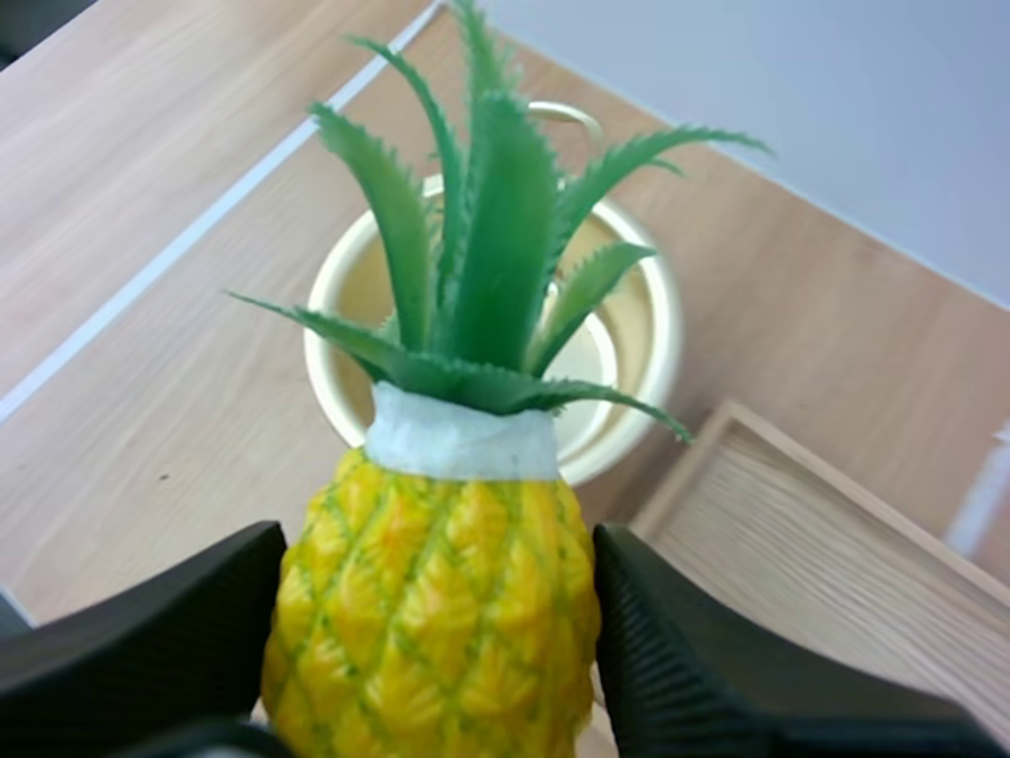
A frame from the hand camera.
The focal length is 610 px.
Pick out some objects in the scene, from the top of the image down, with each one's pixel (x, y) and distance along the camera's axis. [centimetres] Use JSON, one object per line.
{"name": "cream metal bucket", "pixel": [632, 343], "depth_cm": 28.4}
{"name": "wooden tray", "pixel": [763, 525], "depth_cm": 29.4}

